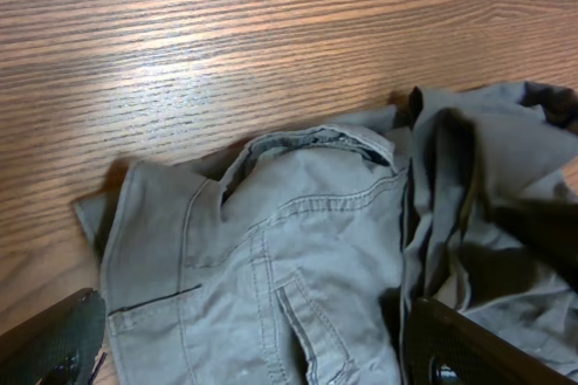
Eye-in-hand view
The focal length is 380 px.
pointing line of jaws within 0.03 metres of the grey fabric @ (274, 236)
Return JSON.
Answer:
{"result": false}
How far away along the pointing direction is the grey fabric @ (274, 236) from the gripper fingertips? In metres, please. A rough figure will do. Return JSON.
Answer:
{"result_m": 0.12}
